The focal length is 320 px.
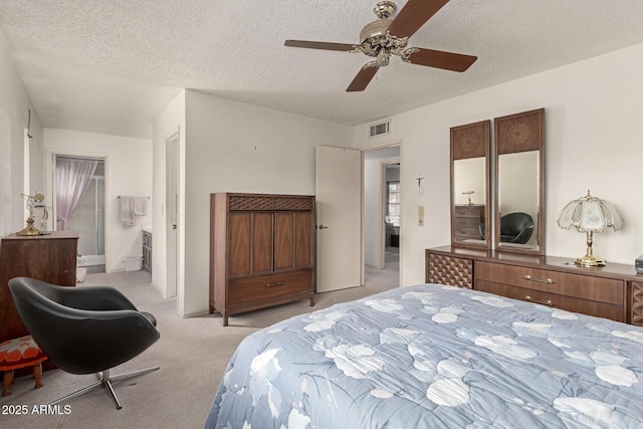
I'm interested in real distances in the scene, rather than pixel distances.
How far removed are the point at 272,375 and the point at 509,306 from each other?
1.31 m

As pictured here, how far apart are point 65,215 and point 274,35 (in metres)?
5.88

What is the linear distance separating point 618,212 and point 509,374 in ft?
7.84

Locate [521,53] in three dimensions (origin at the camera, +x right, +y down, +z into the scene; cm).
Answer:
(166, -133, 262)

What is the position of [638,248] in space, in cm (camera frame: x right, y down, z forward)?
(246, 27, 245)

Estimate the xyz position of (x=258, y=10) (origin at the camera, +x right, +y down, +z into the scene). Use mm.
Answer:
(-405, -1317, 2039)

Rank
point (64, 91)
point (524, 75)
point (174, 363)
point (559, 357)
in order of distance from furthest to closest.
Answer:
point (64, 91)
point (524, 75)
point (174, 363)
point (559, 357)

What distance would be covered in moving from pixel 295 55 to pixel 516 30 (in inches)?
65.7

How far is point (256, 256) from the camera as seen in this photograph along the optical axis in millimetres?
3479

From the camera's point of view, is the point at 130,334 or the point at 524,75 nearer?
the point at 130,334

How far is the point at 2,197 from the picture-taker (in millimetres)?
2318

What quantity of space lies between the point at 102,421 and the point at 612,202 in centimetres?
390

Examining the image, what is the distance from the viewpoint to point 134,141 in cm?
591

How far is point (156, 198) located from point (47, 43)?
2.55 meters

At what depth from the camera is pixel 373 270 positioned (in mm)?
6133

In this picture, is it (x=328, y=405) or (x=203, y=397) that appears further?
(x=203, y=397)

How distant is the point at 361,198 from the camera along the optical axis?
491cm

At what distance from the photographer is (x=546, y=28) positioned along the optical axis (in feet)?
7.39

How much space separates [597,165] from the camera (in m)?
2.64

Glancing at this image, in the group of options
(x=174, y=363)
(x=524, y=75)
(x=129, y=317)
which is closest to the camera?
(x=129, y=317)

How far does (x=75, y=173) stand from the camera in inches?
236

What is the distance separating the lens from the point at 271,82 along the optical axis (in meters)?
3.25

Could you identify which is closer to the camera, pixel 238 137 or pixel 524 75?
pixel 524 75
